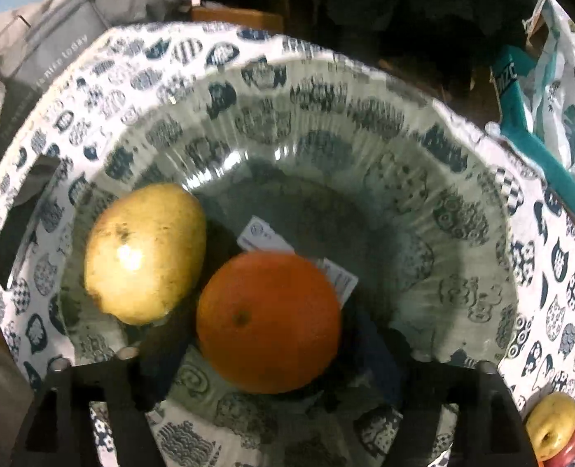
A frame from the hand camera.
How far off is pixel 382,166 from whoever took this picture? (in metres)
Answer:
0.15 m
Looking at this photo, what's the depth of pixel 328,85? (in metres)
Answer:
0.17 m
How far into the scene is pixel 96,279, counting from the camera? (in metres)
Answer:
0.09 m
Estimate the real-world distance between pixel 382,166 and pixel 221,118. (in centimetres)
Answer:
12 cm
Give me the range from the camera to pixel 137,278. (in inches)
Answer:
4 in
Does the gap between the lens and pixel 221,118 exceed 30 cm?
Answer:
No
